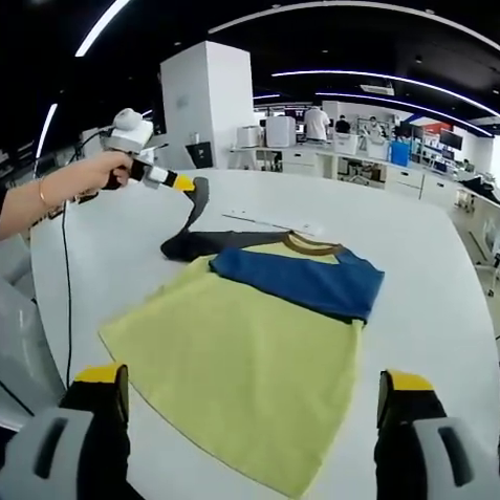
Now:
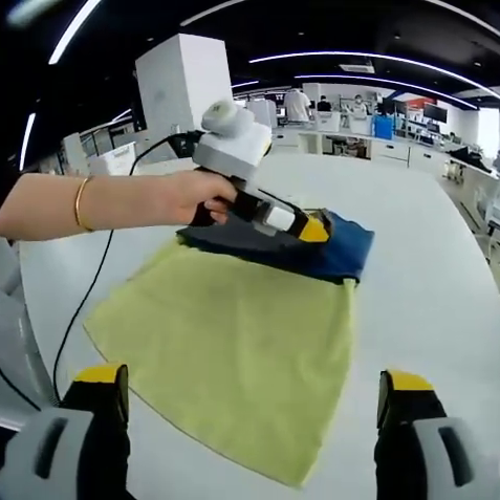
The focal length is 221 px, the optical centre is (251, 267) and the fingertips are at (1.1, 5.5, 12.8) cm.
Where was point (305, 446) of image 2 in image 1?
[307, 465]
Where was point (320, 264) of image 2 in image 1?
[331, 303]
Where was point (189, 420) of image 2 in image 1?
[206, 438]
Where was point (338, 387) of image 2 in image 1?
[340, 416]
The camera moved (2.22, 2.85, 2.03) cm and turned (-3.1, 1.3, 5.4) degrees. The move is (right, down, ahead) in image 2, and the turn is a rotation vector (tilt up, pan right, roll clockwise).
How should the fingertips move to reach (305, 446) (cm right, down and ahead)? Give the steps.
Match in image 1: (307, 465)
Lens distortion: too large to triangulate
Depth by eye ~ 13.3 cm
Right of the camera ~ 4.4 cm
Down from the camera ~ 14.6 cm
From the fingertips = (right, down, depth) - fingertips = (4.4, 14.6, 13.3) - (1.1, 5.5, 12.8) = (3.3, 9.1, 0.5) cm
Would closing now pinch that exact spot? no
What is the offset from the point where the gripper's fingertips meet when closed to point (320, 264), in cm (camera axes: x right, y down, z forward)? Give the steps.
Match in image 1: (331, 303)
Lens distortion: too large to triangulate
Depth by eye ~ 29.9 cm
Right of the camera ~ 9.6 cm
Down from the camera ~ -0.4 cm
From the fingertips = (right, down, depth) - fingertips = (9.6, -0.4, 29.9) - (1.1, 5.5, 12.8) = (8.5, -5.9, 17.1) cm
Would closing now pinch that exact spot? no
